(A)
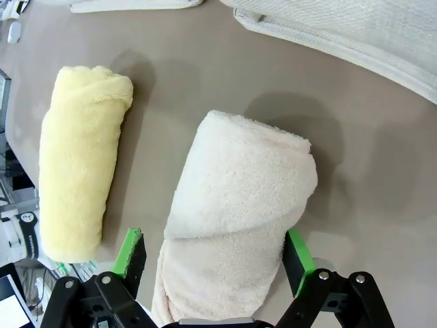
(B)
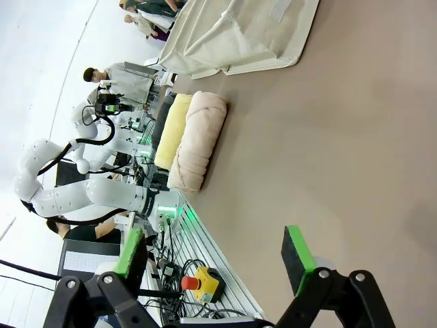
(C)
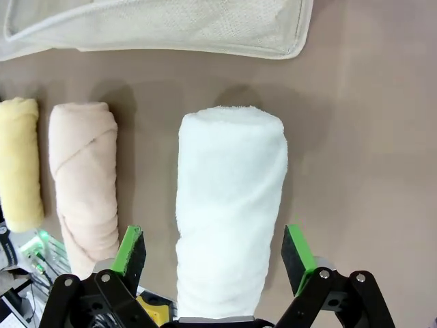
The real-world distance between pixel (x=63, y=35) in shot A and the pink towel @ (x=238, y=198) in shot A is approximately 39.6 cm.
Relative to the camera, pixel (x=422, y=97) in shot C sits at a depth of 16.5 cm.
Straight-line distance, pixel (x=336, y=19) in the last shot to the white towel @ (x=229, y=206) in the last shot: 18.5 cm.
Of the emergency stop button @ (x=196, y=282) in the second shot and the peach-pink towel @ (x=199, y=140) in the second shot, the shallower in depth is the peach-pink towel.
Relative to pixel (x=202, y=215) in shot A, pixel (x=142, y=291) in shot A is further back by 13.9 cm.
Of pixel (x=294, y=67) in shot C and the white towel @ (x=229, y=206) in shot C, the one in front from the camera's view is the white towel @ (x=229, y=206) in shot C.
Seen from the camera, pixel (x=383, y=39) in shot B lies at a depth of 20.3 cm.
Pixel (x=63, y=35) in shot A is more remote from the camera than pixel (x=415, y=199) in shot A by 17.6 cm.
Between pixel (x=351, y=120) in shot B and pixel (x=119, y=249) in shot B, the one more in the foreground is pixel (x=351, y=120) in shot B.
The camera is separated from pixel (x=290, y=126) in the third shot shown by 21.1 cm.
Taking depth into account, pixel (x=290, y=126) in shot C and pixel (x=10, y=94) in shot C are 48.7 cm apart.
